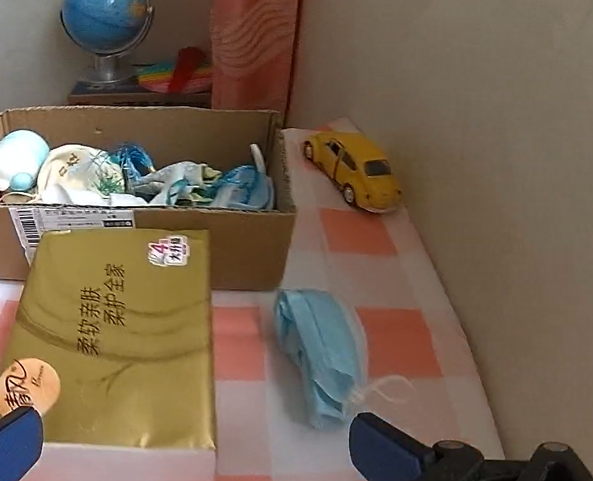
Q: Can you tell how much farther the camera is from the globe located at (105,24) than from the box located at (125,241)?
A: Something like 67.5 centimeters.
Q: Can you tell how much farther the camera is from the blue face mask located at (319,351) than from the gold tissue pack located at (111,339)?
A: Something like 4.1 centimeters.
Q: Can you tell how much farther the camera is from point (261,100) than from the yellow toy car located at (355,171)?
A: Something like 48.3 centimeters.
